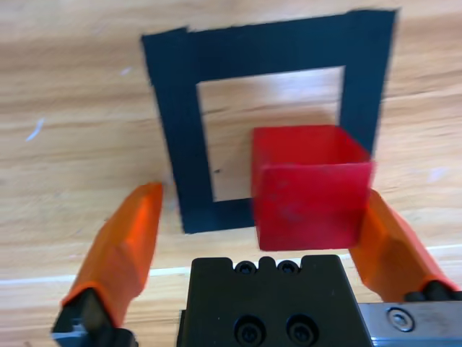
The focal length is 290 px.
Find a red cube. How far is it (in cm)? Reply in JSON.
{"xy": [312, 171], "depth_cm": 9.7}
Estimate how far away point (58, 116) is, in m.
0.129
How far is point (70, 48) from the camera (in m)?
0.115
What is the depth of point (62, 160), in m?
0.140
